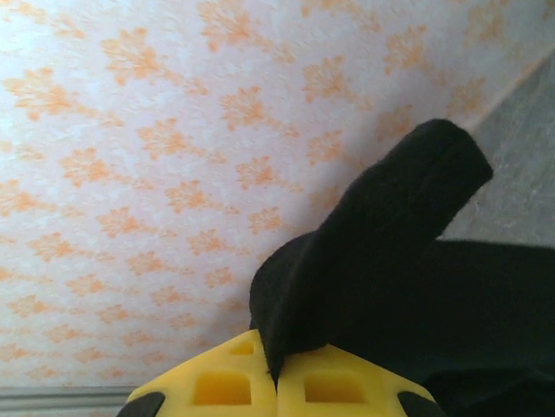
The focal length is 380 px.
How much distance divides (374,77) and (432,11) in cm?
8.4

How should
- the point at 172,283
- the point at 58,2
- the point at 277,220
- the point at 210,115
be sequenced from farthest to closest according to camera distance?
1. the point at 172,283
2. the point at 277,220
3. the point at 210,115
4. the point at 58,2

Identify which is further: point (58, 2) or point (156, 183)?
point (156, 183)

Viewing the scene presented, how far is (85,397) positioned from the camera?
2.531 ft

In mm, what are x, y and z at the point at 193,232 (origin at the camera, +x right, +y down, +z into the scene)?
(-119, 33, 534)

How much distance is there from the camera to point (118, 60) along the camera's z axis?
1.143 ft

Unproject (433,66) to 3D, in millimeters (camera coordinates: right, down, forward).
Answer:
(180, -164, 432)

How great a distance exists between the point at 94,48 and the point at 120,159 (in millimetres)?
124

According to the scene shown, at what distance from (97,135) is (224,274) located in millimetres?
309

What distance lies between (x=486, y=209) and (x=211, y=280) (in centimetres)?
41.6

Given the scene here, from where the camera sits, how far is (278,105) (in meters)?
0.421

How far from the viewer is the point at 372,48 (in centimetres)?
39.9

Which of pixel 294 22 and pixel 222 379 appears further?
pixel 294 22

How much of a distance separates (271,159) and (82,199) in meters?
0.231

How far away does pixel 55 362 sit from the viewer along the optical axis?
2.256 feet

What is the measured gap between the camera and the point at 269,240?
1.922ft

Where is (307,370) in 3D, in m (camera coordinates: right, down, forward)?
(0.006, 0.030, 0.070)

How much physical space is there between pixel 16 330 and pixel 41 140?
37.3 centimetres

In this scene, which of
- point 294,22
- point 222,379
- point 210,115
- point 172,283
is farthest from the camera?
point 172,283

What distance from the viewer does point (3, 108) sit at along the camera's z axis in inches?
13.88

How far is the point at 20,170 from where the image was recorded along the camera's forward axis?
401mm

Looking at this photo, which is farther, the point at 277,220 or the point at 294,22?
the point at 277,220

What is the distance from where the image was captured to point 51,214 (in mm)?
452
